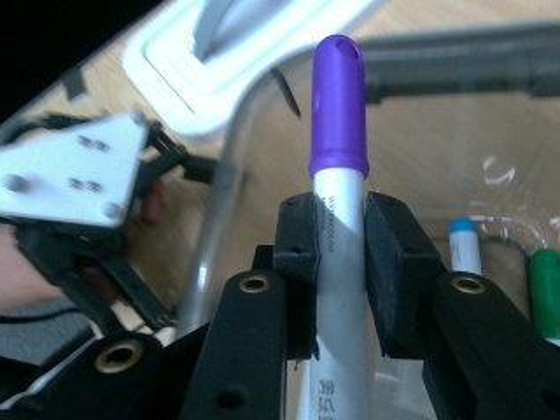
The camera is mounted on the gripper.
- Given 2 in, is the purple-capped marker at column 338, row 254 nearer the camera than that?
- no
- Please report the distance between the lens and pixel column 189, row 177.
- About 11.1 in.
- From where this photo was taken, how far away is pixel column 42, row 154?
- Close to 6.5 in.
- Find out if pixel column 321, row 252 is farther than 2 in from the camera
- yes
